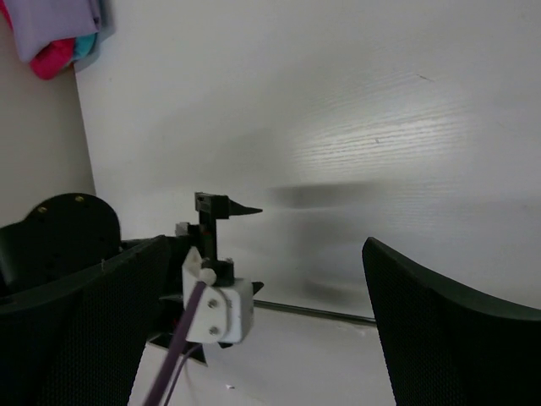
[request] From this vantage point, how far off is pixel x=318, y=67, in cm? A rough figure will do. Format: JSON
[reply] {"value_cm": 37}
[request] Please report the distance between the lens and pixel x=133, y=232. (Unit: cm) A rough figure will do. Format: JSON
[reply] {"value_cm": 69}
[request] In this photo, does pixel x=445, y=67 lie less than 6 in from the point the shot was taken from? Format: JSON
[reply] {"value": false}
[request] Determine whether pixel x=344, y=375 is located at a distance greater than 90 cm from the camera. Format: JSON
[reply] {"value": false}
